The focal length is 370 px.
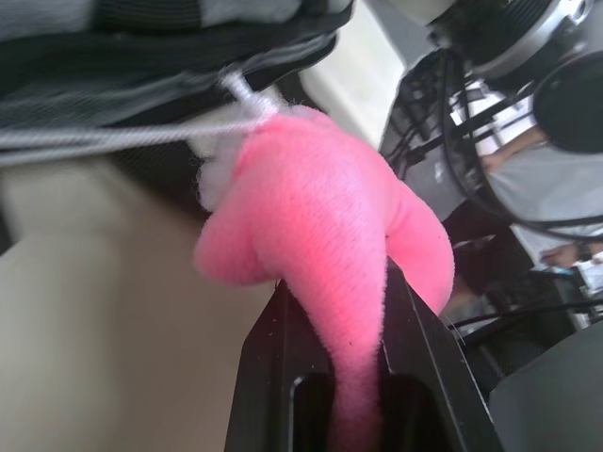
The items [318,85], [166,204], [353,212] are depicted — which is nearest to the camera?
[353,212]

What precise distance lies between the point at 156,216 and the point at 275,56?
0.11 meters

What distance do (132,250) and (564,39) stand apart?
229 mm

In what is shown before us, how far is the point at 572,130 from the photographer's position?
0.702 feet

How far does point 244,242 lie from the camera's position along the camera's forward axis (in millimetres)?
68

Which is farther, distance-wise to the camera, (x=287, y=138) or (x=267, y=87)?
(x=267, y=87)

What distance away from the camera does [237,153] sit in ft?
0.25

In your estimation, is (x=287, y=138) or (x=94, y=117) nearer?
(x=287, y=138)

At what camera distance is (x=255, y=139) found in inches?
3.01

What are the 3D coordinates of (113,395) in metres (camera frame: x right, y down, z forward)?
(-0.046, 0.042, 0.090)

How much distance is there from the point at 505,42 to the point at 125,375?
22.9 cm

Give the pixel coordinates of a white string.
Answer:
(114, 136)

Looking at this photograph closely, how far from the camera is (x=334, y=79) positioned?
0.33 m

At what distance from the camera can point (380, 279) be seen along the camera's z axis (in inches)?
2.38

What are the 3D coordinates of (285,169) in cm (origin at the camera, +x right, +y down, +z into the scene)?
(-0.3, -0.9, 6.5)

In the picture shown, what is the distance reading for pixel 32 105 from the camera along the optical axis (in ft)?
0.32

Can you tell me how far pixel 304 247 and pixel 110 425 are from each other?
6.9 centimetres

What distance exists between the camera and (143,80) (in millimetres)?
118
